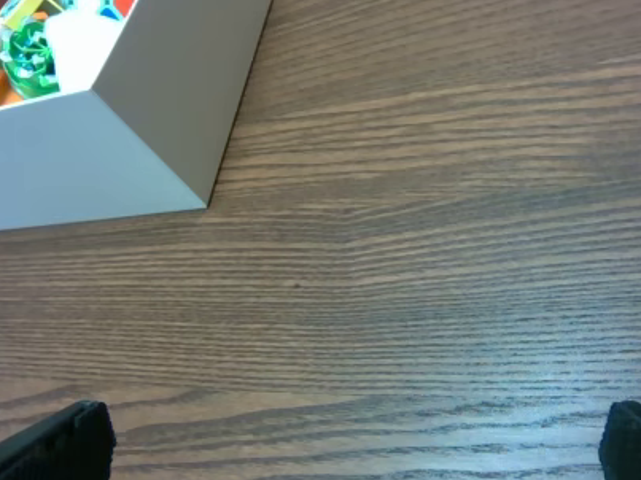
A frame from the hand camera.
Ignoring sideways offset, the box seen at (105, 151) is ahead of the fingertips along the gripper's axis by 17 centimeters.
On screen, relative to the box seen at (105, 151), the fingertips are lower.
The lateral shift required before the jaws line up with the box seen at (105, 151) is 12 centimeters left.
